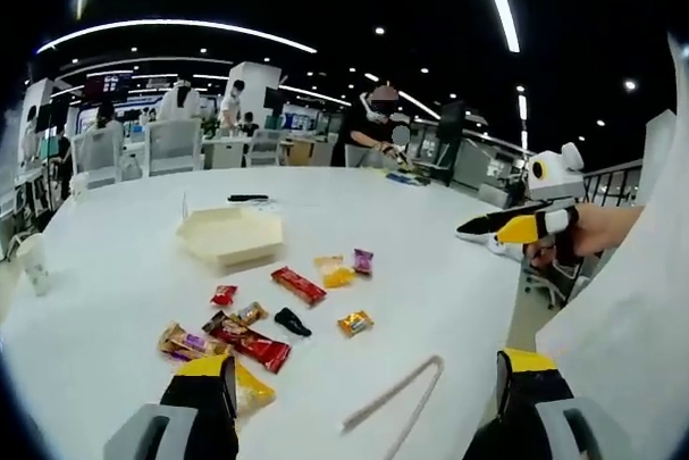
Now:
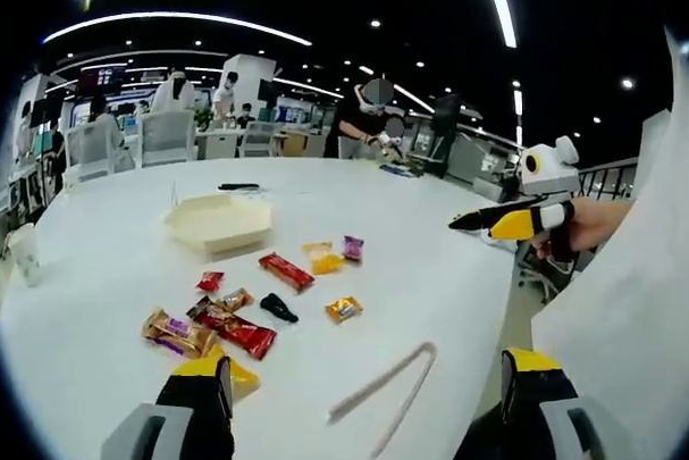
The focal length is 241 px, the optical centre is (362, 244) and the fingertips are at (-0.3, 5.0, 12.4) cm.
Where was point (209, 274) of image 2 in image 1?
[223, 288]
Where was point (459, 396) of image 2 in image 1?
[464, 405]
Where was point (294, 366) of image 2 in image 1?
[308, 379]
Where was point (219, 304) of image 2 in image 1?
[234, 319]
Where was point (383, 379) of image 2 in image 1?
[393, 391]
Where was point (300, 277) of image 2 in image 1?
[312, 291]
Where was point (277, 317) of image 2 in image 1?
[291, 331]
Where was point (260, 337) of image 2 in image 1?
[275, 352]
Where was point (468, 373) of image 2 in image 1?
[473, 383]
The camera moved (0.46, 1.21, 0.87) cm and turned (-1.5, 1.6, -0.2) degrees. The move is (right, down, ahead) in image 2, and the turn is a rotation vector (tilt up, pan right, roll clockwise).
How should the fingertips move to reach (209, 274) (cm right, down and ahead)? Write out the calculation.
In image 1: (223, 288)
Lens distortion: too large to triangulate
Depth by eye ≈ 25.8 cm
Right of the camera ≈ -19.2 cm
Down from the camera ≈ 3.8 cm
Offset = (right, down, depth) − fingertips = (-19.2, 3.8, 25.8) − (-0.3, 5.0, 12.4) = (-18.9, -1.2, 13.4) cm
Is that point where the fingertips would close? no
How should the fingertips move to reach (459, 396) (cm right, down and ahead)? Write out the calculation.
In image 1: (464, 405)
Lens distortion: too large to triangulate
Depth by eye ≈ 19.7 cm
Right of the camera ≈ 10.0 cm
Down from the camera ≈ 15.7 cm
Offset = (right, down, depth) − fingertips = (10.0, 15.7, 19.7) − (-0.3, 5.0, 12.4) = (10.3, 10.7, 7.3) cm
Is that point where the fingertips would close? no
